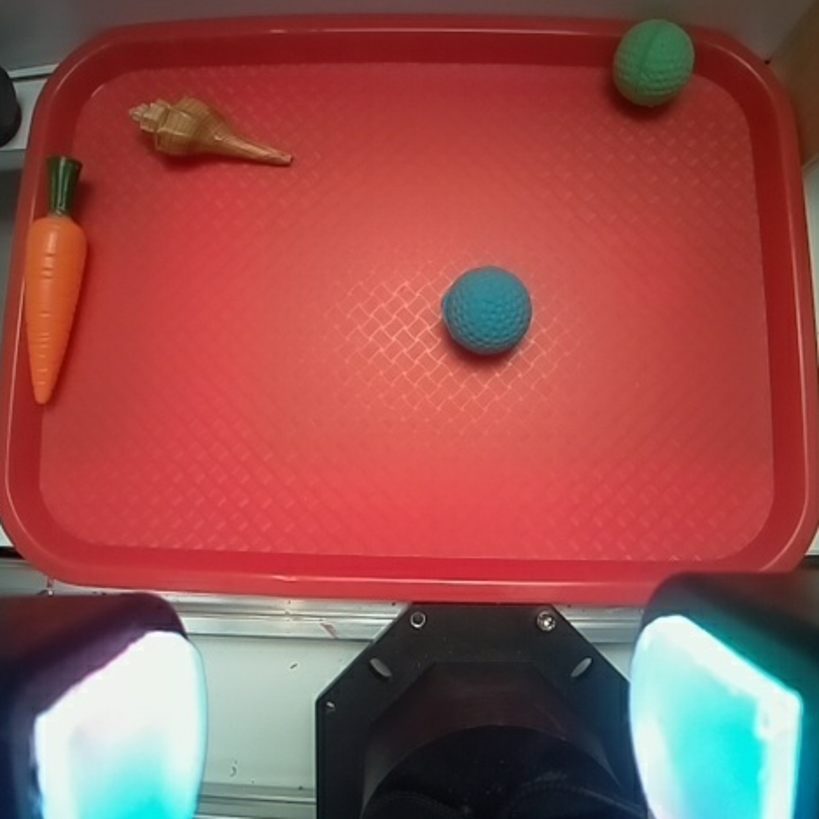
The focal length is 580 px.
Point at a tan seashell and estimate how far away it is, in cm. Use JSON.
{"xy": [196, 133], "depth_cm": 29.7}
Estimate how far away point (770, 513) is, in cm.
28.2
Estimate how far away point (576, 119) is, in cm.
30.5
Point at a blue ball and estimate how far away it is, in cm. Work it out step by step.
Location: (487, 310)
Edge pixels: (487, 266), (487, 356)
Apparent size = 356 - 266 = 90 px
Physical size ≈ 4.1 cm
Distance from the camera = focal length · physical size / apparent size = 580 · 4.1 / 90 = 26.4 cm
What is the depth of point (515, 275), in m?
0.298
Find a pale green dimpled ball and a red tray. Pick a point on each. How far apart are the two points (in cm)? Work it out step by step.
Pale green dimpled ball: at (653, 63), depth ≈ 28.4 cm
Red tray: at (301, 482), depth ≈ 28.9 cm
Offset across the image ≈ 28.0 cm
Depth offset = 28.9 - 28.4 = 0.5 cm
Straight-line distance = √(offset across the image² + depth offset²) = √(28.0² + 0.5²) = 28.0 cm
